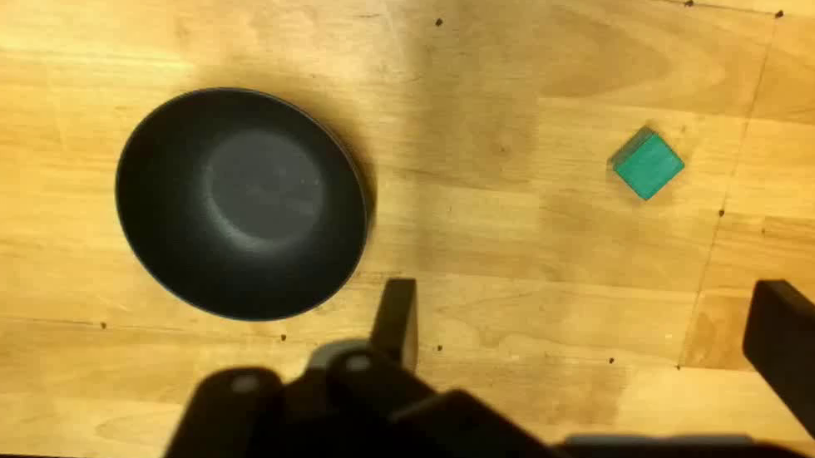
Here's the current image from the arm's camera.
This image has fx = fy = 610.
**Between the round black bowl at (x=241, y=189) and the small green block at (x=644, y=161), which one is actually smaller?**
The small green block

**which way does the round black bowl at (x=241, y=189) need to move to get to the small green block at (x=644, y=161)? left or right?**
Right

